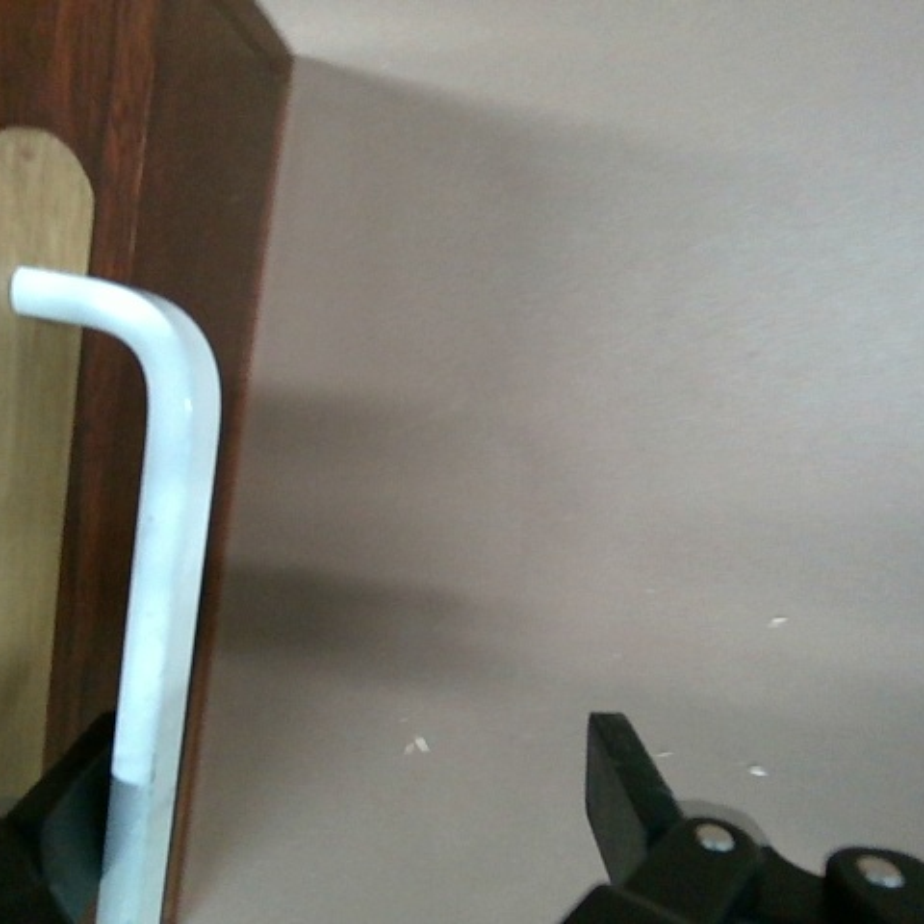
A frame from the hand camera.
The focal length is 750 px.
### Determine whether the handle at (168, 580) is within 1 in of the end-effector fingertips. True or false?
False.

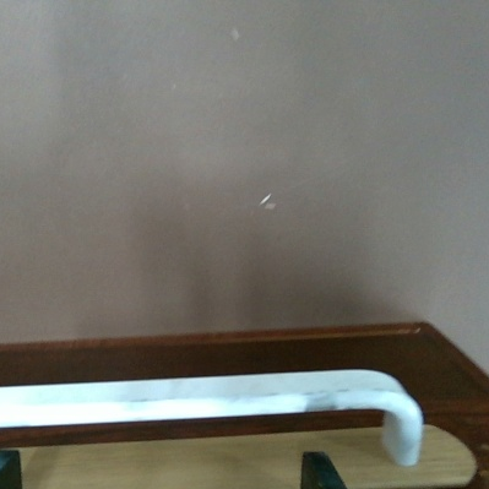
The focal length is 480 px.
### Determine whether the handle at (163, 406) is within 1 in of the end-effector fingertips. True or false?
False.

